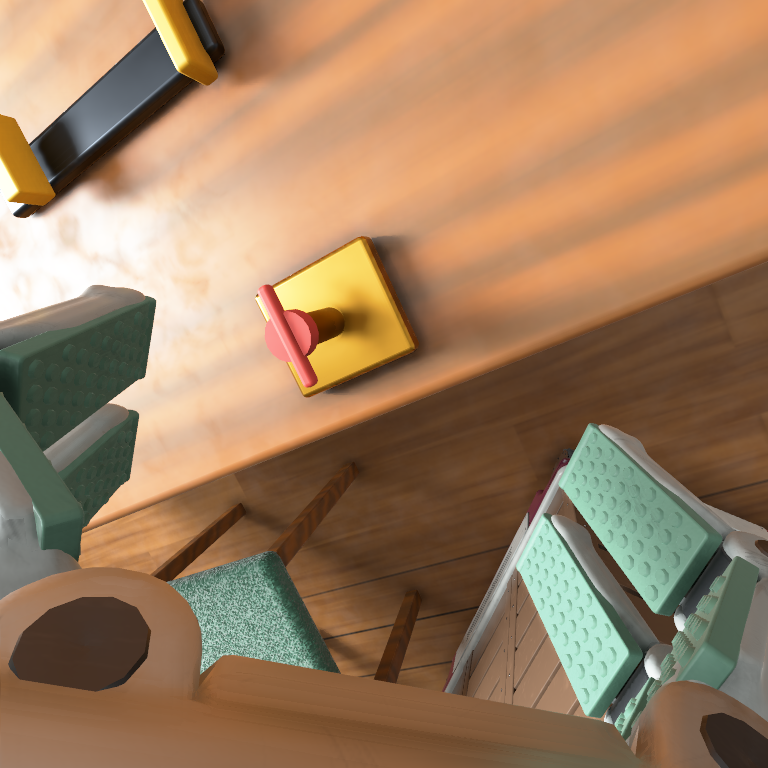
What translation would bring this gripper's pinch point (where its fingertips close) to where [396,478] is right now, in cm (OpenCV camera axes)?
(3.7, 21.7, 105.9)

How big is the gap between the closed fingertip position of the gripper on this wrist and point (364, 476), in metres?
1.106

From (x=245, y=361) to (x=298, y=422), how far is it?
2.41 inches

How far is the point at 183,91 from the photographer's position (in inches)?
12.69

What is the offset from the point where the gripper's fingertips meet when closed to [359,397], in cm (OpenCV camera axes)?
(-1.1, -0.8, 21.4)

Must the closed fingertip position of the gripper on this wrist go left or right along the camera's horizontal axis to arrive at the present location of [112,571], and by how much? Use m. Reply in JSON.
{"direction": "left", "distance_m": 0.016}

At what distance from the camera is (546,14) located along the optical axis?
254mm

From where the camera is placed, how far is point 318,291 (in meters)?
0.311

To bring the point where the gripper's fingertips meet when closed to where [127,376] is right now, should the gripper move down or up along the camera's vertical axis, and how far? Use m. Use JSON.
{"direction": "up", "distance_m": 0.019}

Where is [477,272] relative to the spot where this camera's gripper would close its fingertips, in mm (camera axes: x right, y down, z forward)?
(65, -87, 169)

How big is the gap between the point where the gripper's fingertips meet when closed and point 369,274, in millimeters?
191

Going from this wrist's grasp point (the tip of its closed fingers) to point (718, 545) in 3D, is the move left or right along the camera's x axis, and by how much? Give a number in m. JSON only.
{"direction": "right", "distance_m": 0.067}

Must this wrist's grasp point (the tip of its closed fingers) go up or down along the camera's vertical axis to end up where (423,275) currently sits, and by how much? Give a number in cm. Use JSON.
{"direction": "up", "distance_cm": 8.7}

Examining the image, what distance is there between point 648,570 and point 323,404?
274mm

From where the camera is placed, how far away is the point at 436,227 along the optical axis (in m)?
0.297

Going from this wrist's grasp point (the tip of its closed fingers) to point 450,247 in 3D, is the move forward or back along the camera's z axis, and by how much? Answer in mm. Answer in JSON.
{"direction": "forward", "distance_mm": 170}

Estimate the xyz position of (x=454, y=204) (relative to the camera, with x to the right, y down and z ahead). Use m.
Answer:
(0.043, -0.109, 0.291)

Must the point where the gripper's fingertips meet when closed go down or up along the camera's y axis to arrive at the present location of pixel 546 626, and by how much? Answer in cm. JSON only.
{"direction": "down", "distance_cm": 4.5}

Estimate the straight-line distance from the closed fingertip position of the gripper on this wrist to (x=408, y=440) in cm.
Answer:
103.3

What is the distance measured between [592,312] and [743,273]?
81.4 centimetres
